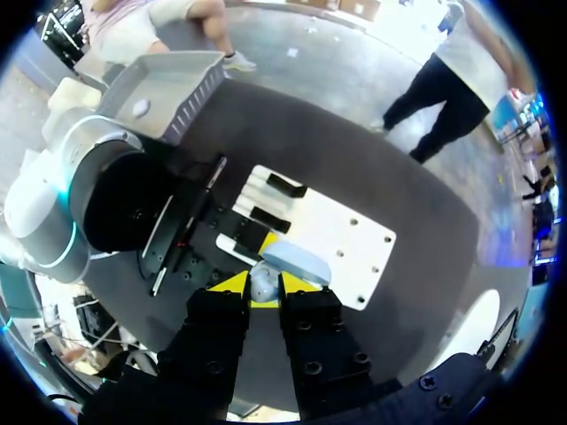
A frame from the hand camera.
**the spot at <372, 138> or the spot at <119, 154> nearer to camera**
That would be the spot at <119, 154>.

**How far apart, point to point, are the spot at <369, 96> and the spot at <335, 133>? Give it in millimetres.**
Roughly 1274 mm in a straight line.

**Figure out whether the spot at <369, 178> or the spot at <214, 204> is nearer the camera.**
The closer one is the spot at <214, 204>.

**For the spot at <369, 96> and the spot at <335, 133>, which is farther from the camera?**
The more distant is the spot at <369, 96>.

